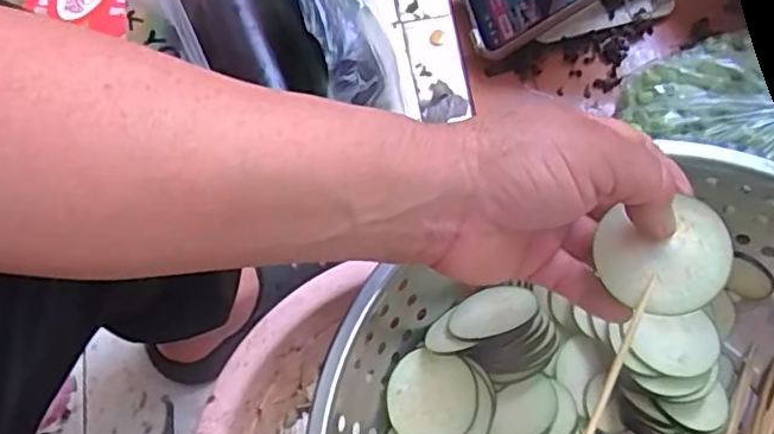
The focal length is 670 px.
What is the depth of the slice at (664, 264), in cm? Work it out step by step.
Edge pixels: (592, 255), (733, 255)
True span ≈ 6.0 cm
Span in the image = 733 − 592 = 141 px
Distance = focal length × true span / span in the image = 670 × 6.0 / 141 = 28.5 cm
